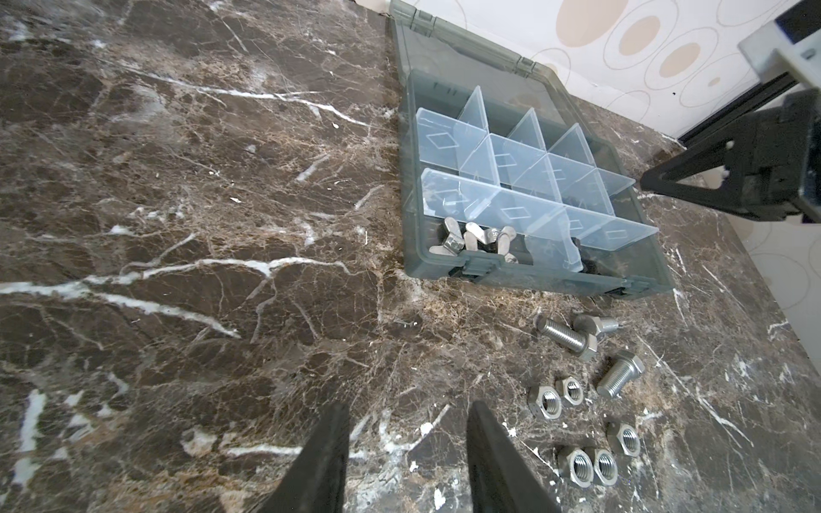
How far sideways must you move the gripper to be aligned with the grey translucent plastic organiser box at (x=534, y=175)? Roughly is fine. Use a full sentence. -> Centering the tool tip on the grey translucent plastic organiser box at (x=534, y=175) calls for a sideways translation of 14 cm right.
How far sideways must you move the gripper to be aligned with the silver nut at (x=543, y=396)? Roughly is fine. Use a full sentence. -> Centering the tool tip on the silver nut at (x=543, y=396) calls for a sideways translation of 12 cm right.
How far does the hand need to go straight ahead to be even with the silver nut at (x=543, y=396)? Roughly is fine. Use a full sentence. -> The approach depth from the fingertips to the silver nut at (x=543, y=396) is about 11 cm.
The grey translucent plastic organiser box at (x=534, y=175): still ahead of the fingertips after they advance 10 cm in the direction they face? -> yes
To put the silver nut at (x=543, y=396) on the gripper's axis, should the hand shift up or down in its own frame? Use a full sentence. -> For pointing at the silver nut at (x=543, y=396), the required vertical shift in the tool frame is down.
